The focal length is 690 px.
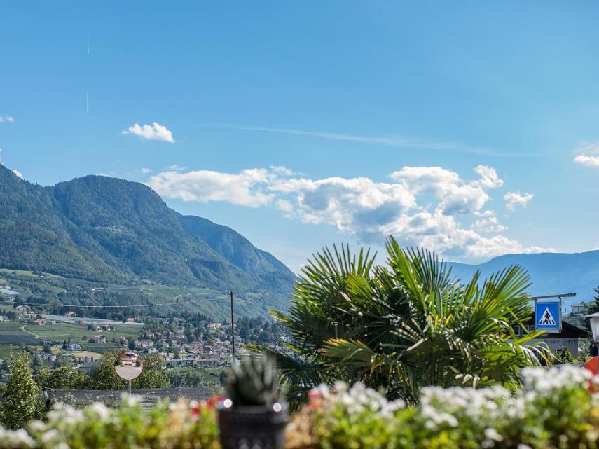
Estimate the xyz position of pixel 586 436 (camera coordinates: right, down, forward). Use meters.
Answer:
(1.61, 1.19, 4.01)

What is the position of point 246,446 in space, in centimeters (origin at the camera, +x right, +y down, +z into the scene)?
(-28, 119, 367)

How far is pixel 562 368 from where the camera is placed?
4921 mm

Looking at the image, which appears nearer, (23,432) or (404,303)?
(23,432)

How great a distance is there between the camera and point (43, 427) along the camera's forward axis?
12.5 ft

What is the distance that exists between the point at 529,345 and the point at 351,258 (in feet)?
7.48

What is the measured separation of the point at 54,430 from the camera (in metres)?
3.88

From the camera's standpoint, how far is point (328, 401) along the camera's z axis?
14.2 feet

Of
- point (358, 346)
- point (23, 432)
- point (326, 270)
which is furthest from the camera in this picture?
point (326, 270)

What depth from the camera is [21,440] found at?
3.88m

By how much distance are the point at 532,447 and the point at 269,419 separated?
1531 millimetres

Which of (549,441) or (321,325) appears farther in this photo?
(321,325)

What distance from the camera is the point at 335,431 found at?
405 centimetres

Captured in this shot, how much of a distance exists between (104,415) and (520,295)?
5577 mm

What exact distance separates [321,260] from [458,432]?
4.59m

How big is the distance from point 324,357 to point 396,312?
1034 millimetres

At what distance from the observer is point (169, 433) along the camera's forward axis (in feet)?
12.7

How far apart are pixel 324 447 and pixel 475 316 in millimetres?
3828

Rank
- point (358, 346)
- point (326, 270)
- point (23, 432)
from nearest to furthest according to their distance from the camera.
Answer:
point (23, 432) → point (358, 346) → point (326, 270)

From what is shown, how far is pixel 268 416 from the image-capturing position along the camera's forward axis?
3.71 meters

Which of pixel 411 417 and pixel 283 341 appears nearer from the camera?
pixel 411 417

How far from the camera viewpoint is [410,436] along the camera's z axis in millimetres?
3967

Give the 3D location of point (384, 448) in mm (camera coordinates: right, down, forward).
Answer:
(474, 1263, 3924)
